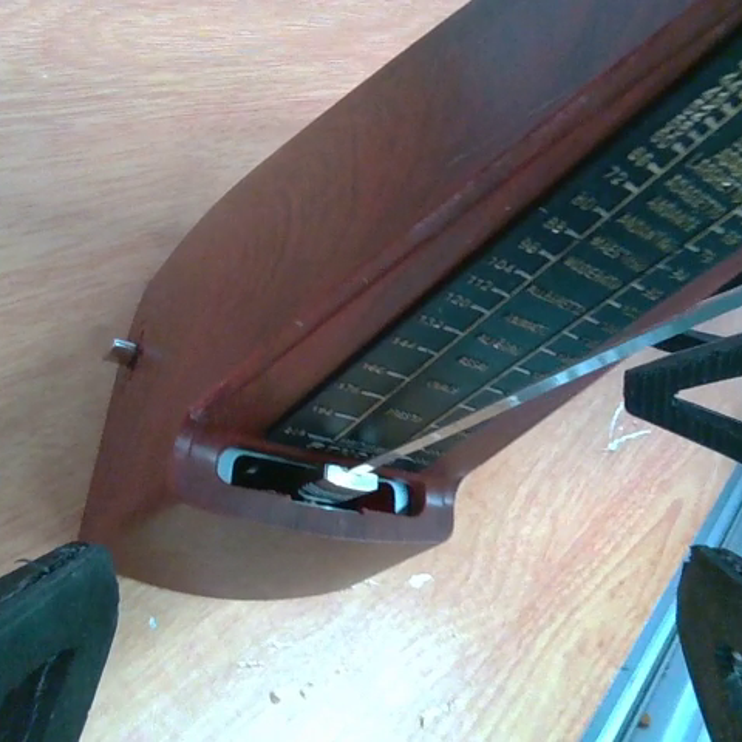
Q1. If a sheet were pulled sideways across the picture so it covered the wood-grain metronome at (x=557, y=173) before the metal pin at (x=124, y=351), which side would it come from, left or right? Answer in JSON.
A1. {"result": "right"}

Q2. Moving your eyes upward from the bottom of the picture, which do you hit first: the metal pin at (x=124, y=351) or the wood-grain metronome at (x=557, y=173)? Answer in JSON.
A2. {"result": "the metal pin"}

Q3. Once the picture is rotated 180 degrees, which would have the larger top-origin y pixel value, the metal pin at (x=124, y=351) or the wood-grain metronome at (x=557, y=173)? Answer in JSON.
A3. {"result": "the wood-grain metronome"}

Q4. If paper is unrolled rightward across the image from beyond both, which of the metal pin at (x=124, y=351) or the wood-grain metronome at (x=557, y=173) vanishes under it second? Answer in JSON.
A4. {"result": "the wood-grain metronome"}

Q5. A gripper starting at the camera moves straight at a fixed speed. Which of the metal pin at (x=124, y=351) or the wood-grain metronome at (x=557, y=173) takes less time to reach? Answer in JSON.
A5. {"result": "the wood-grain metronome"}

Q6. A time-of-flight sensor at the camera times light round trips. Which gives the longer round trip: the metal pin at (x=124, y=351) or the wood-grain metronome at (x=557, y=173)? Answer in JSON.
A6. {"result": "the metal pin"}

